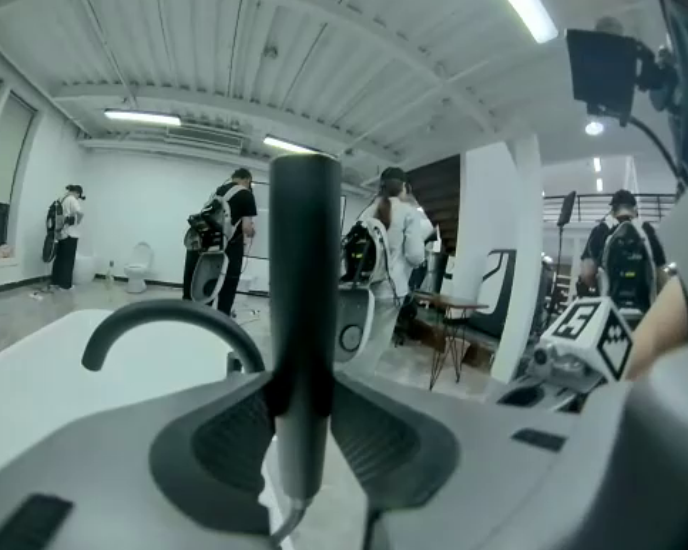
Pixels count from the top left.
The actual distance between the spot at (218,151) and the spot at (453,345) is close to 4.15m.
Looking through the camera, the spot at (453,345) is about 2.16m away.
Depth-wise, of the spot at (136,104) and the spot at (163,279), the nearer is the spot at (136,104).
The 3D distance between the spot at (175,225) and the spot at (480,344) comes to 4.49m.
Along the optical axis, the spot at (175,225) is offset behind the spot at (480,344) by 0.84m.
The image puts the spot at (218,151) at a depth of 2.72m.
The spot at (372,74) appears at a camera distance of 1.62m.
